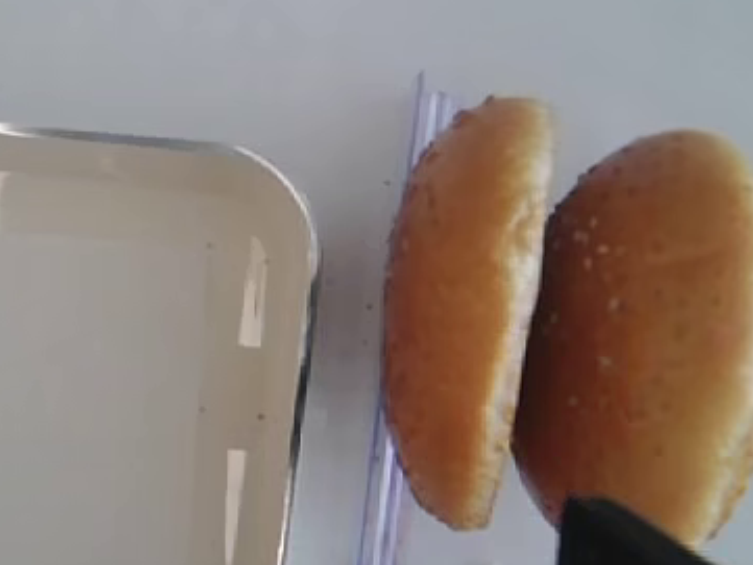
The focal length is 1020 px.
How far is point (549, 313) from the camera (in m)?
0.211
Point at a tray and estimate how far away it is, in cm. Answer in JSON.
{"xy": [34, 336], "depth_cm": 29.0}
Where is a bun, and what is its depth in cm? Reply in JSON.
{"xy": [466, 253], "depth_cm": 18.4}
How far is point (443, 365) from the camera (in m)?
0.188
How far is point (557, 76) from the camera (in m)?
0.272
